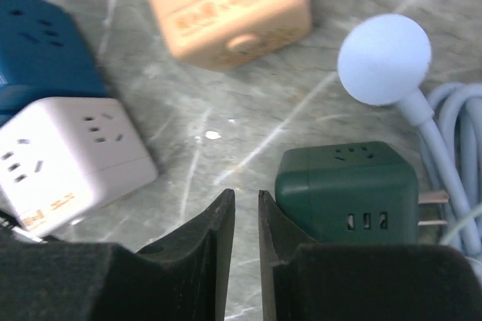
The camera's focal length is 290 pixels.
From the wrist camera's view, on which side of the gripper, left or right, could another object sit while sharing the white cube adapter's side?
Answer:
left
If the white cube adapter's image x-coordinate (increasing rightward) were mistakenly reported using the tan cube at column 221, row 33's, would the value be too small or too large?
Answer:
too large
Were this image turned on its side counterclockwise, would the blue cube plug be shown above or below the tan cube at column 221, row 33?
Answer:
below
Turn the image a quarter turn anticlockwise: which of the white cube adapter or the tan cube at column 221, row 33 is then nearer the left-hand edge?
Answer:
the tan cube
